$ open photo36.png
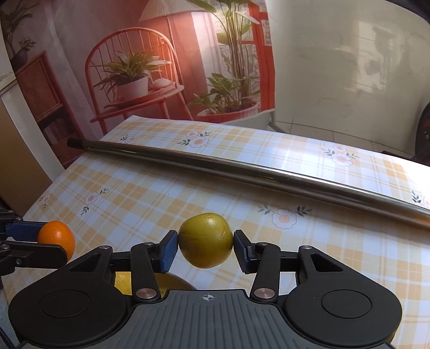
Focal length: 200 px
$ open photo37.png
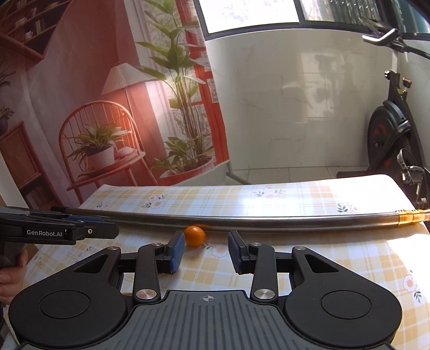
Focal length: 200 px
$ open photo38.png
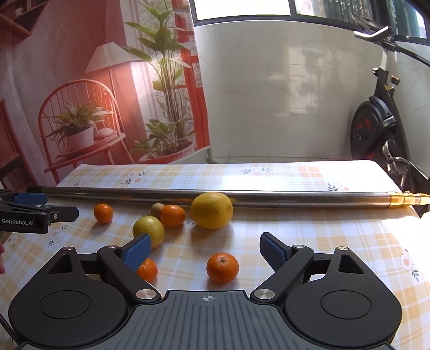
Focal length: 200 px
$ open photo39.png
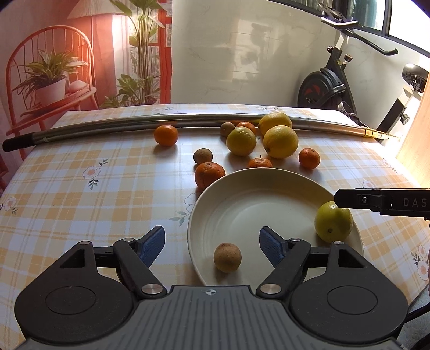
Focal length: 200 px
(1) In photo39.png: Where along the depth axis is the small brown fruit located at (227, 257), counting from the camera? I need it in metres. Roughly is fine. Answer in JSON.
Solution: {"value_m": 0.16}
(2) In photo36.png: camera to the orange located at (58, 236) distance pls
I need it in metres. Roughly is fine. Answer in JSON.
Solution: {"value_m": 0.12}
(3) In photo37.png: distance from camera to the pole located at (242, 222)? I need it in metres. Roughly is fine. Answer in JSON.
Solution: {"value_m": 0.33}
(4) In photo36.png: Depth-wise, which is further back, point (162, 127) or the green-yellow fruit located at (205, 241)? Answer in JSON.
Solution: {"value": "point (162, 127)"}
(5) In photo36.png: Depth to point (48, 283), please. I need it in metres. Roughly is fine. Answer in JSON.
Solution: {"value_m": 0.05}
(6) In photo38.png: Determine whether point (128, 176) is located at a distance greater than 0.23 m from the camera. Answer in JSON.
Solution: {"value": true}
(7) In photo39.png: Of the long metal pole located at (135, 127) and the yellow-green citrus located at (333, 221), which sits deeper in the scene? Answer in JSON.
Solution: {"value": "long metal pole"}
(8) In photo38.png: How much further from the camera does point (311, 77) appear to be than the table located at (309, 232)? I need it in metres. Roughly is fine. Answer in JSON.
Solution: {"value_m": 0.77}
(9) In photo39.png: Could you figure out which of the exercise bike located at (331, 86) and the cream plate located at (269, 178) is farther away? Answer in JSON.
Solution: {"value": "exercise bike"}
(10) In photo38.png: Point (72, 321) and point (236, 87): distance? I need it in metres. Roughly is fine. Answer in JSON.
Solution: {"value_m": 1.36}
